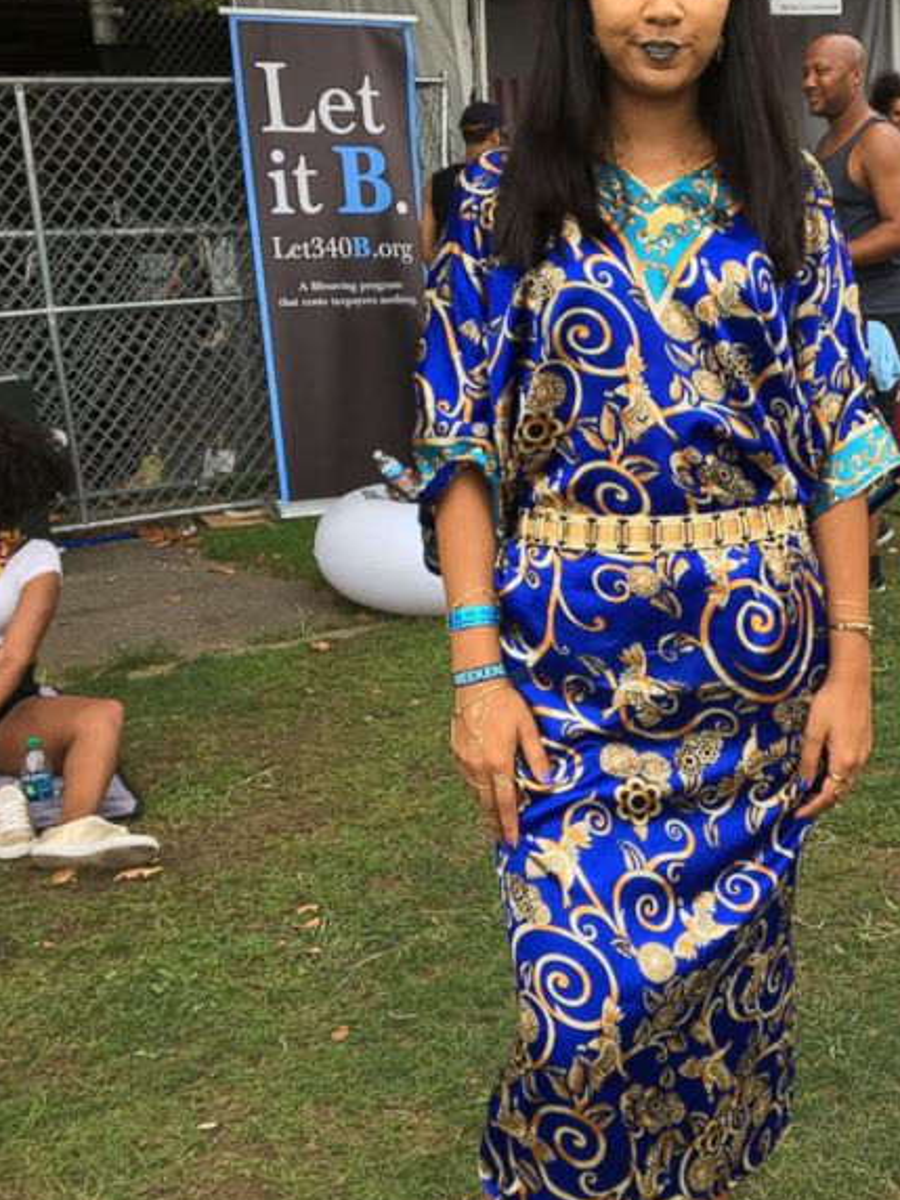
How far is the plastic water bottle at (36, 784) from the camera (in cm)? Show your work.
Edges: (26, 741), (53, 820)
Actual span ≈ 23.2 cm
Span in the image = √((53 - 26)² + (820 - 741)²) = 83 px
Focal length ≈ 1680 px
Distance from the camera = focal length · actual span / span in the image = 1680 · 23.2 / 83 = 469.6 cm
